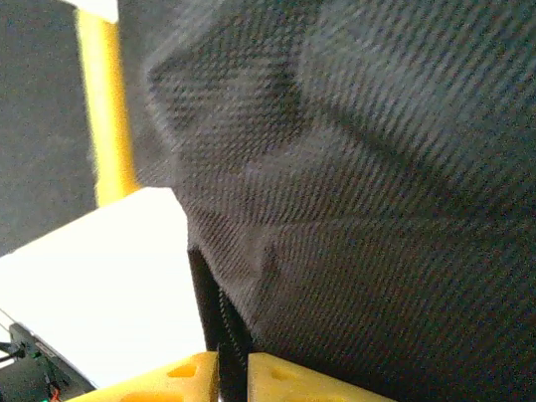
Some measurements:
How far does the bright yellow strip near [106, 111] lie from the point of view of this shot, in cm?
6.9

